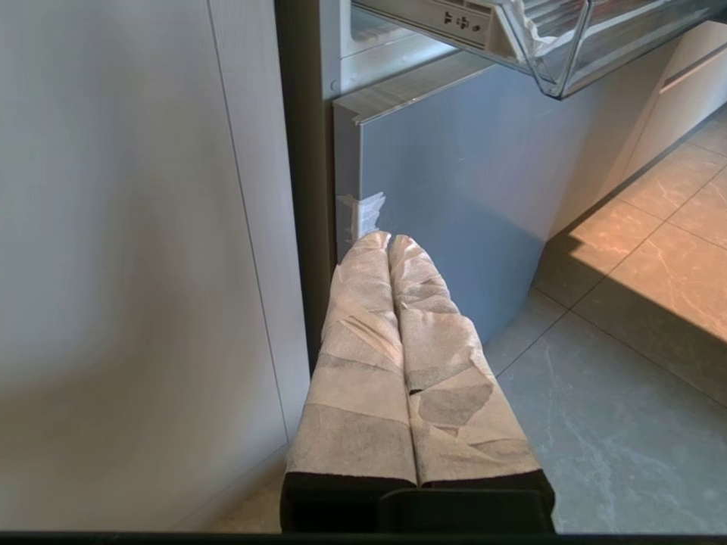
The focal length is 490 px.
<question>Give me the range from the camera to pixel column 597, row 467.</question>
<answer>107.8 centimeters</answer>
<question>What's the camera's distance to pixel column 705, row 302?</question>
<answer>142.7 centimeters</answer>
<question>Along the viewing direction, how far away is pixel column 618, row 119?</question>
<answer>129.9 centimeters</answer>
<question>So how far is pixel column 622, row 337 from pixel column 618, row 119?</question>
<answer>55.4 centimeters</answer>
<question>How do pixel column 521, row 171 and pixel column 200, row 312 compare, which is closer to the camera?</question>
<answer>pixel column 200, row 312</answer>
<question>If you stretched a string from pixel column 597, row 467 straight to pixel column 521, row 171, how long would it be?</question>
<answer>66.3 centimeters</answer>
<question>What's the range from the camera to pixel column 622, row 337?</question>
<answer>132.7 centimeters</answer>
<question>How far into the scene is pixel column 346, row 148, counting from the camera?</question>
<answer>55.5 centimeters</answer>
